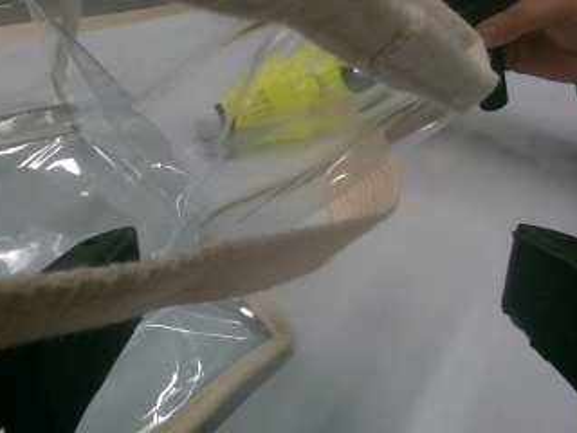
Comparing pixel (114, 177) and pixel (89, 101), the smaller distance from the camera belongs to pixel (114, 177).
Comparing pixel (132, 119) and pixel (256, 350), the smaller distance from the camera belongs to pixel (256, 350).
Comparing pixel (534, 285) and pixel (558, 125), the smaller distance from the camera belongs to pixel (534, 285).
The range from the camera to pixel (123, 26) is 43.2 cm.
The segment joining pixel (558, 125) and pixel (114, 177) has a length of 43.4 cm.
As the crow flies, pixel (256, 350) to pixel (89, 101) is 25.5 cm.
